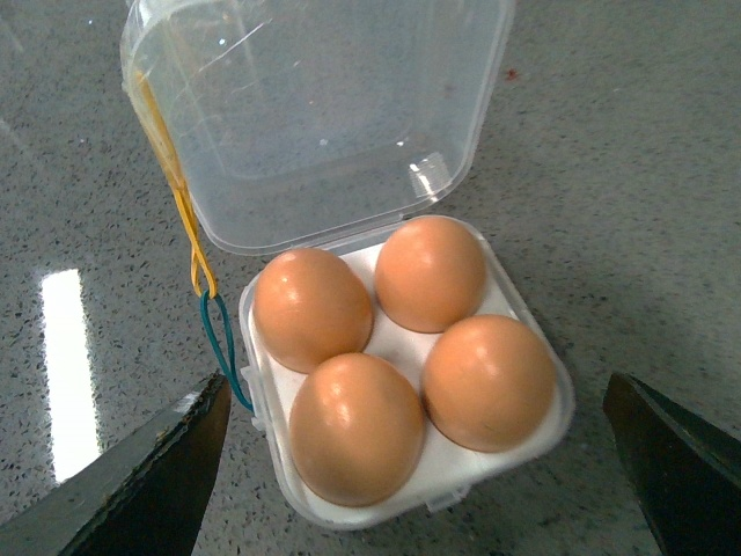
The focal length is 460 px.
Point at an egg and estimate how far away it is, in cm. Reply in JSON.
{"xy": [354, 426], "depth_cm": 12.7}
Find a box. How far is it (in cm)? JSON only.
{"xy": [384, 506], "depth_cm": 13.8}
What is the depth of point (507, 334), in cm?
13.8
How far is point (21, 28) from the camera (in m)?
0.355
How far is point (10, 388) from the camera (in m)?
0.195
